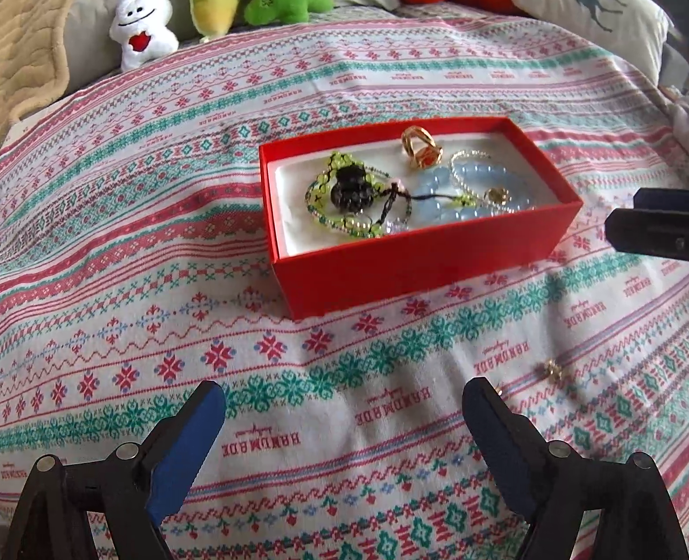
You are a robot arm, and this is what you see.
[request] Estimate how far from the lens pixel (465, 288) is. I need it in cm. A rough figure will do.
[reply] 19 centimeters
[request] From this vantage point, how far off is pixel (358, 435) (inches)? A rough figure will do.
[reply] 6 inches
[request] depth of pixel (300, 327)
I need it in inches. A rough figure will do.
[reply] 7 inches
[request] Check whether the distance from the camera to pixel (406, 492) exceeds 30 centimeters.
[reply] no
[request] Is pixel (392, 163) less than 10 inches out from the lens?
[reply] yes
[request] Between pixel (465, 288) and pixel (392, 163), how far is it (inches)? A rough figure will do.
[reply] 4 inches
